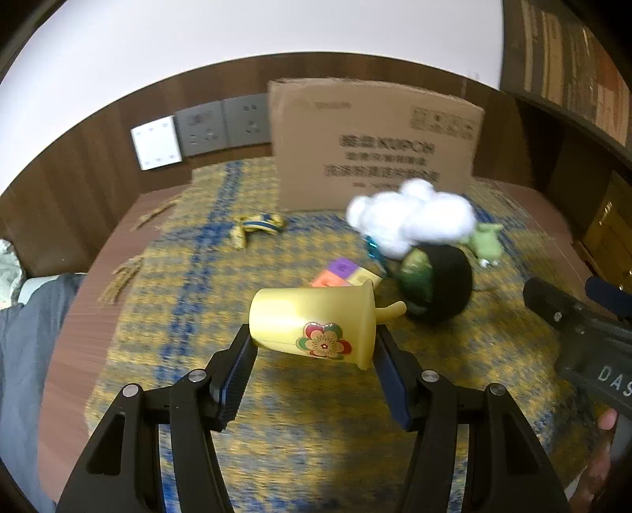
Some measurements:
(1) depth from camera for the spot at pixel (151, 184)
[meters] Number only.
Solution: 0.377
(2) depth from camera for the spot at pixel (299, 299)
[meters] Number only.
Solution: 0.103
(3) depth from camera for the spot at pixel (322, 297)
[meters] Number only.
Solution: 0.100
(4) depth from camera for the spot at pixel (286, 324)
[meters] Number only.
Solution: 0.099
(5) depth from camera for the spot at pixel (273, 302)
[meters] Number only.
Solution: 0.106
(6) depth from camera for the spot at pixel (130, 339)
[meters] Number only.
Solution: 0.165
